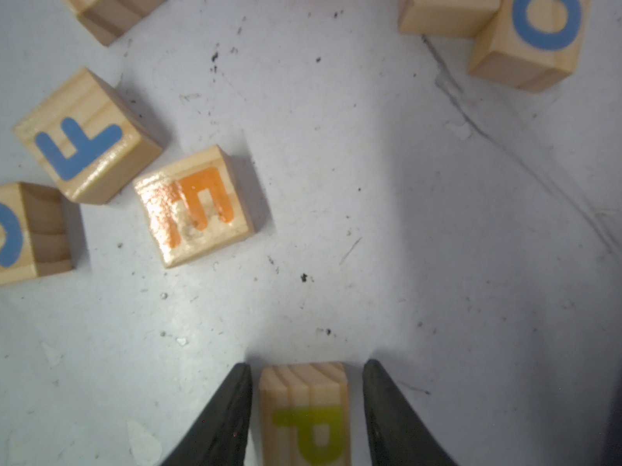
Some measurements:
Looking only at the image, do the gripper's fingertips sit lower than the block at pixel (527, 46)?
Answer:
yes
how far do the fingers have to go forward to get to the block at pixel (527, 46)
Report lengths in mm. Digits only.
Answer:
43
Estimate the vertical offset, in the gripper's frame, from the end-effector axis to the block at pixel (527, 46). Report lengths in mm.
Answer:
up 100
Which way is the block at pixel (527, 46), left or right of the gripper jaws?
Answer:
right
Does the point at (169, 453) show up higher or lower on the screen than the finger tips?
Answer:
lower
